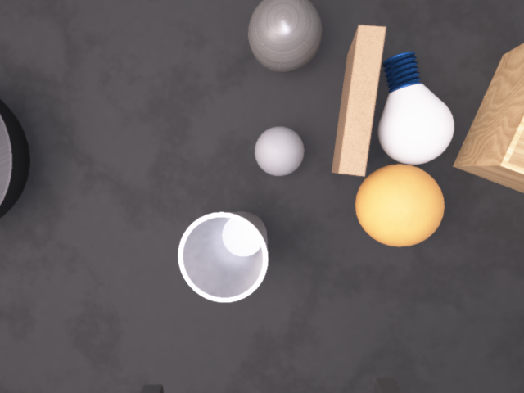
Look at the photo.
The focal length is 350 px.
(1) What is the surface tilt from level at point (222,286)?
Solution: Approximately 83°
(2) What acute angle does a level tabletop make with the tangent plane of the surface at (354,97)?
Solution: Approximately 1°
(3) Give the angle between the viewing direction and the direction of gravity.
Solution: Approximately 8°
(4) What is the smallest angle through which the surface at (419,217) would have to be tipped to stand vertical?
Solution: Approximately 74°
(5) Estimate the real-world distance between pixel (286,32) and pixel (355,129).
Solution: Approximately 8.9 centimeters
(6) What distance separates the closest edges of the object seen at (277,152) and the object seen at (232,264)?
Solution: Approximately 3.9 centimeters
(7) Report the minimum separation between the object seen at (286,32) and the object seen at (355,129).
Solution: Approximately 2.5 centimeters
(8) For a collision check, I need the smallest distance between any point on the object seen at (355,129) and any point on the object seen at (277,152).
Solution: Approximately 2.7 centimeters
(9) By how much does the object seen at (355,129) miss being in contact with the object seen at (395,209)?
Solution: Approximately 0.7 centimeters
